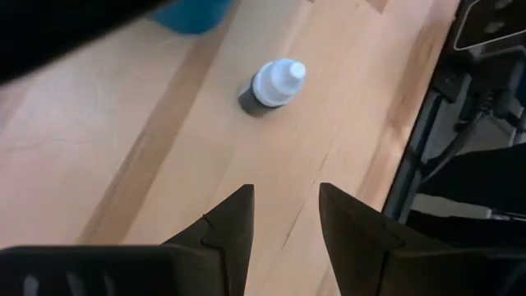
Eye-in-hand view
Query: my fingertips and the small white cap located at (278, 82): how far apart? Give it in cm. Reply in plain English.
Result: Distance from the fingertips to the small white cap located at (278, 82): 4.6 centimetres.
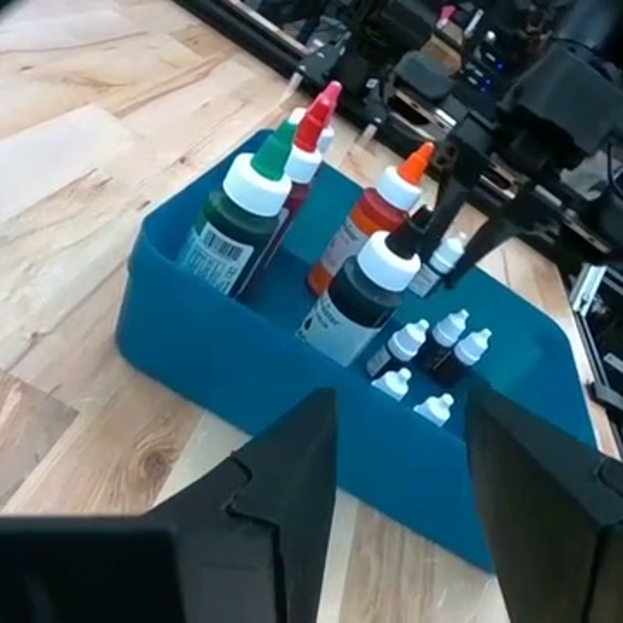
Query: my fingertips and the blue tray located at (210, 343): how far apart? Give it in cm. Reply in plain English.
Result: Distance from the fingertips to the blue tray: 16.1 centimetres.
